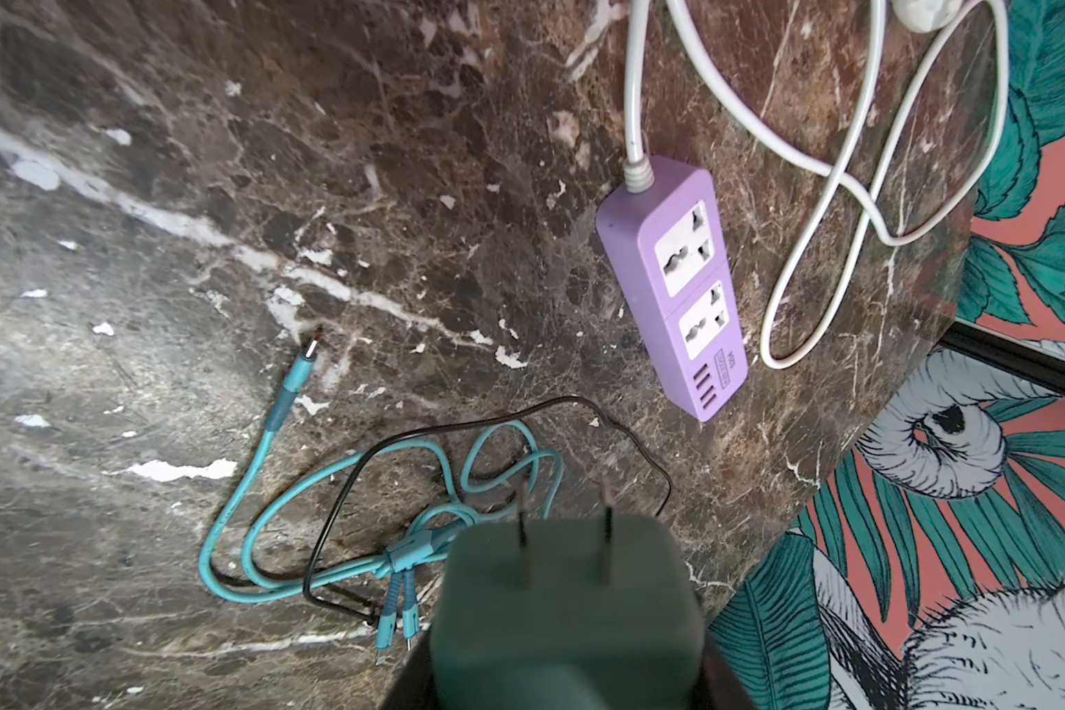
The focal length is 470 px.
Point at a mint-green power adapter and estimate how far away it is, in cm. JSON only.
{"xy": [567, 635], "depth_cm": 6.7}
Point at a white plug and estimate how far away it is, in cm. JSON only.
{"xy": [927, 15], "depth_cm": 27.5}
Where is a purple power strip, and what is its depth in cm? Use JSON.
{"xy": [659, 229], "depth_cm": 21.2}
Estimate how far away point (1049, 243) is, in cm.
52.8
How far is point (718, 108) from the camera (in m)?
0.242
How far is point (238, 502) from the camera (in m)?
0.188
